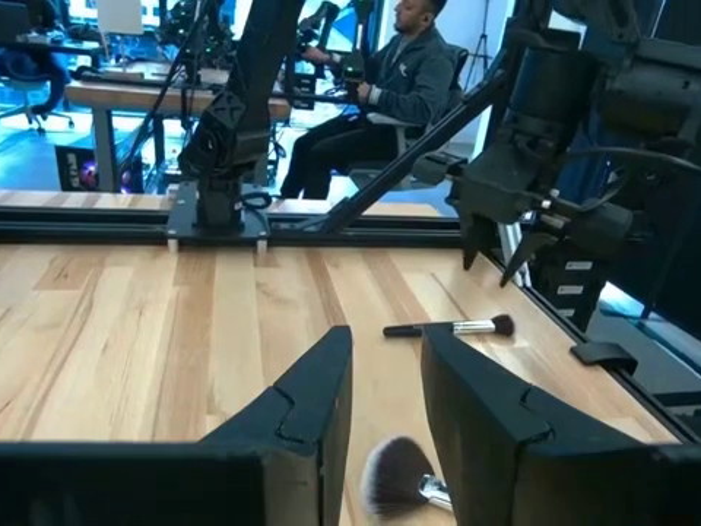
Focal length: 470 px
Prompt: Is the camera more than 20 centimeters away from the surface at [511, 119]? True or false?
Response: True

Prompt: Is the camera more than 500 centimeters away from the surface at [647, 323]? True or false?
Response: False

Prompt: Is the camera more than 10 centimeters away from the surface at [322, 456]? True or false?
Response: False

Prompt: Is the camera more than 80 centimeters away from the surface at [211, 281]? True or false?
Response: False

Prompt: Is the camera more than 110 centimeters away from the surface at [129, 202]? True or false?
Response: False

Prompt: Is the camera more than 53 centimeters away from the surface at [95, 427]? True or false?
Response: False

